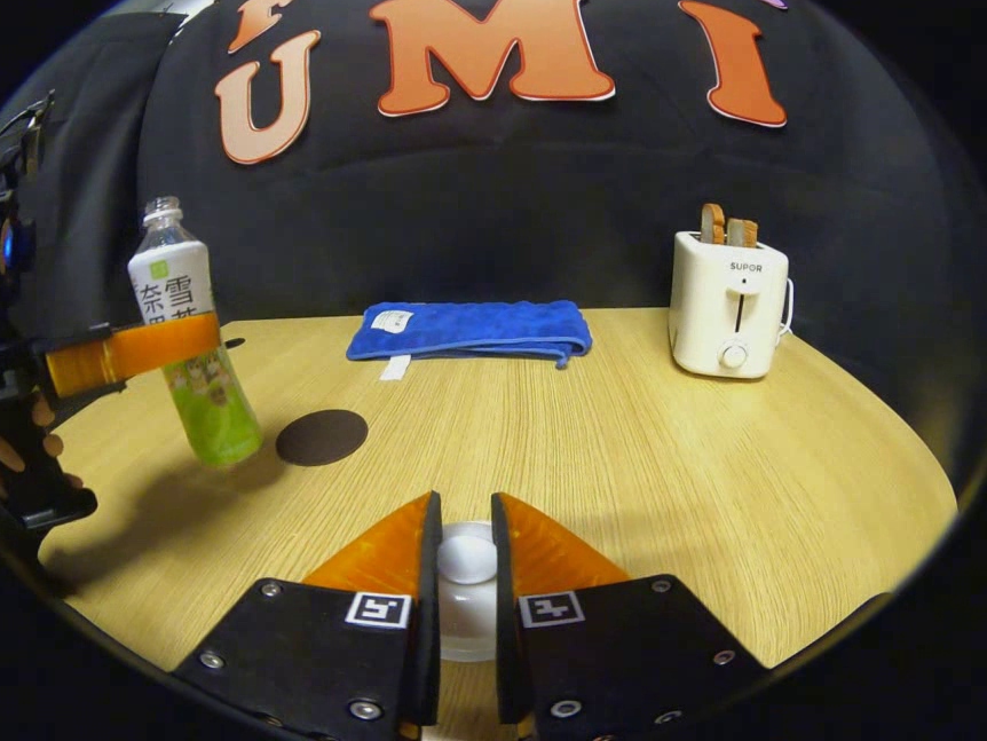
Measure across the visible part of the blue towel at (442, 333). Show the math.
True size: about 34.8 cm
Edge pixels: (356, 333), (589, 333)
Apparent size = 589 - 356 = 233 px
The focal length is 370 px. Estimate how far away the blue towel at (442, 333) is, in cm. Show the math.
Distance from the camera = focal length * true size / apparent size = 370 * 34.8 / 233 = 55.3 cm
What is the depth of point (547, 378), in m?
0.42
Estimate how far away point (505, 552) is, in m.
0.10
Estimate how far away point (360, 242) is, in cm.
64.0
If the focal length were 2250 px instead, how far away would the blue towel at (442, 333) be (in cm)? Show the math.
Distance from the camera = focal length * true size / apparent size = 2250 * 34.8 / 233 = 336.1 cm
